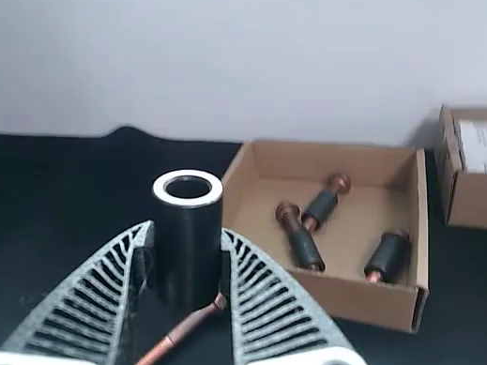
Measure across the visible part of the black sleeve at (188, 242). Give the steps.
Physical size ~ 1.9 cm
Endpoints: (155, 241), (219, 244)
Size in the image = sqrt((219 - 155)**2 + (244 - 241)**2) = 64 px
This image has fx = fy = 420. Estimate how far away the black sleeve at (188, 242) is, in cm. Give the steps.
Distance = focal length * physical size / size in the image = 420 * 1.9 / 64 = 12.5 cm
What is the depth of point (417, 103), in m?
0.40
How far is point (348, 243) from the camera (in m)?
0.33
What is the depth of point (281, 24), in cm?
41.1
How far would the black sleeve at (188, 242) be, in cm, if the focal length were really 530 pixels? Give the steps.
Distance = focal length * physical size / size in the image = 530 * 1.9 / 64 = 15.7 cm
